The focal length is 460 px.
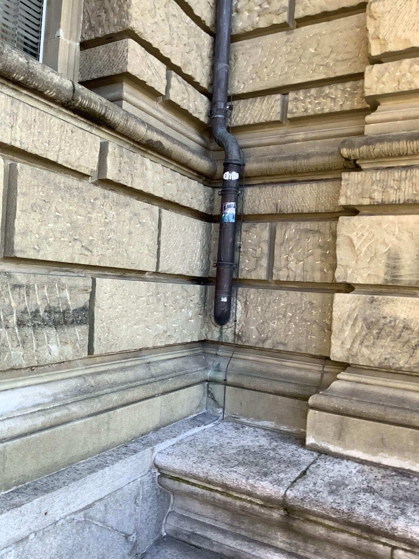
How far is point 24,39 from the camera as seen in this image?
3.02 metres

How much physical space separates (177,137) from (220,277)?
109 cm

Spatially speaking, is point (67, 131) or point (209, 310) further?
point (209, 310)

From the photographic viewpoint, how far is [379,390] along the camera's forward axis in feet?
9.30

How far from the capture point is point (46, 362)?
232cm

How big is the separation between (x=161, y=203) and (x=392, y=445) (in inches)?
82.5

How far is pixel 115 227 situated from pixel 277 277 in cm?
131

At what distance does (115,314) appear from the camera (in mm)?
2805

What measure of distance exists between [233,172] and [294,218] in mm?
651

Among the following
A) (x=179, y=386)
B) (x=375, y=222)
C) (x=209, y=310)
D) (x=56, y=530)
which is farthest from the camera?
(x=209, y=310)

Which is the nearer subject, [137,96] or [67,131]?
[67,131]

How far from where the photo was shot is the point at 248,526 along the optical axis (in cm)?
265

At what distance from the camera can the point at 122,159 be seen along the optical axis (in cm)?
277

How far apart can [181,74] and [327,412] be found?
2.58 metres

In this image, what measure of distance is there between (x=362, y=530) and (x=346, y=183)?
202cm

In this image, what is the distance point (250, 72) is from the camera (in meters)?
3.75

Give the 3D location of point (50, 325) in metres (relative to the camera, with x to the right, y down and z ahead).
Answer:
(-0.80, 0.26, 2.33)

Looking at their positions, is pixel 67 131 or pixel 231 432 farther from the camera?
pixel 231 432

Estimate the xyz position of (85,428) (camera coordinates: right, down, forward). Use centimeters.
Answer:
(-66, 82, 245)

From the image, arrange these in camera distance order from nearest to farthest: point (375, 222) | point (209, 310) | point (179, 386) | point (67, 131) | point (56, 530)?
point (56, 530) → point (67, 131) → point (375, 222) → point (179, 386) → point (209, 310)

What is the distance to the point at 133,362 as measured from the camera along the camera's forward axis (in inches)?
118

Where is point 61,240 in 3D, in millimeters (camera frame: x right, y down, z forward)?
(-756, -170, 2367)

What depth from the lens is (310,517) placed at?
7.73ft
